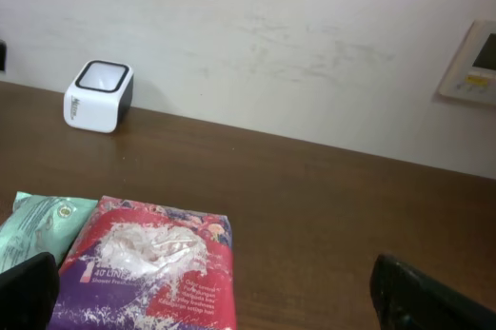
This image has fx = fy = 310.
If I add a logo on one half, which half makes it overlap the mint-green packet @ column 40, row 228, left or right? left
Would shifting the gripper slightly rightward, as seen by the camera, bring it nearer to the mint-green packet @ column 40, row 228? no
